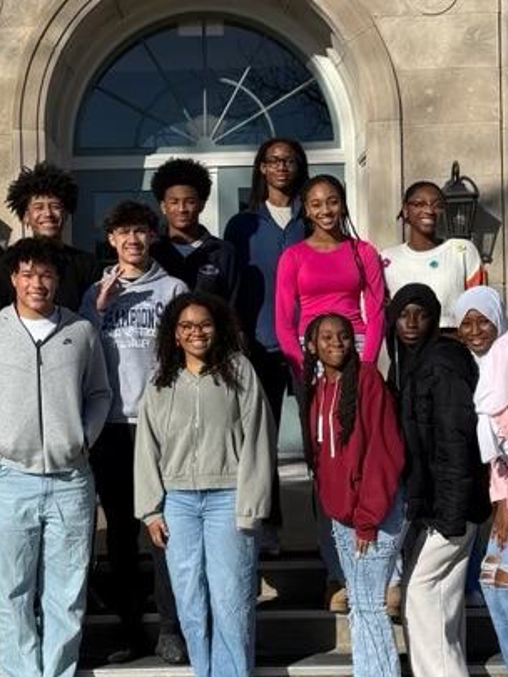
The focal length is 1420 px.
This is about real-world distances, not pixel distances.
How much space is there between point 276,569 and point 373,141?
4367mm

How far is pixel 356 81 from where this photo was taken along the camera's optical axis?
33.9 ft

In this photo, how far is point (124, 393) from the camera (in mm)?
5821

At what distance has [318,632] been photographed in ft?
20.5

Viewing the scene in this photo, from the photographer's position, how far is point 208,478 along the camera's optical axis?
5.38 metres

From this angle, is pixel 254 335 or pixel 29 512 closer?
pixel 29 512

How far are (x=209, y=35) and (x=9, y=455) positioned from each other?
6.22 meters

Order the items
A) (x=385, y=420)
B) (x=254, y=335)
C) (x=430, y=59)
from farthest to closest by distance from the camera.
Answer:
(x=430, y=59) > (x=254, y=335) > (x=385, y=420)

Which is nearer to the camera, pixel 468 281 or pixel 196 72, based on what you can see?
pixel 468 281

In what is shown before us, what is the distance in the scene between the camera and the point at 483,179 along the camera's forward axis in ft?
32.8

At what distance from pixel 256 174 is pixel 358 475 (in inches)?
68.0

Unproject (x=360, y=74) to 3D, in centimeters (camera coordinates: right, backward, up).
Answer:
(76, -1015, 188)

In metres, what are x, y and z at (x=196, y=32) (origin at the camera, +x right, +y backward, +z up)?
(-0.44, -10.91, 2.35)

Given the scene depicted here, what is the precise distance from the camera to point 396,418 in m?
5.57

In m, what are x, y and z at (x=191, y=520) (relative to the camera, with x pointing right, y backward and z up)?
(-0.24, -5.43, -0.69)

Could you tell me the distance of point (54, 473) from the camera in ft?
17.8

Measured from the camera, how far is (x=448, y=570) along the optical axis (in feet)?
18.2

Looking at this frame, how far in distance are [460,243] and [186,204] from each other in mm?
1312

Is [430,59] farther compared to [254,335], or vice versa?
[430,59]

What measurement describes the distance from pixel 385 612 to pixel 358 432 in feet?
2.27

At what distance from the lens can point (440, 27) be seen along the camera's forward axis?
1003 centimetres

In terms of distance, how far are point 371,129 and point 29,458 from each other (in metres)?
5.34

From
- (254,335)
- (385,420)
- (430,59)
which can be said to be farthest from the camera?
(430,59)
